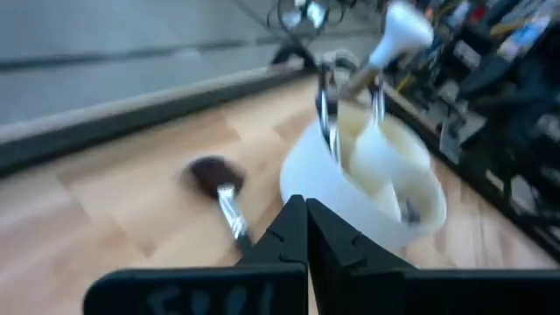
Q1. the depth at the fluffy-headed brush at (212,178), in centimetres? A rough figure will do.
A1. 27 cm.

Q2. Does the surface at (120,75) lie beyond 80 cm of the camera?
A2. Yes.

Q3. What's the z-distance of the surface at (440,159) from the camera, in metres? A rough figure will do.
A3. 0.59 m.

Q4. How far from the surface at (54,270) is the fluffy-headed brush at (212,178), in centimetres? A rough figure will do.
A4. 13 cm.

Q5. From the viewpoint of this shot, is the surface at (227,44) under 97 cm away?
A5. No.

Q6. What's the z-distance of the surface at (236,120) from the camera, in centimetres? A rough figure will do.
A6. 34 cm.

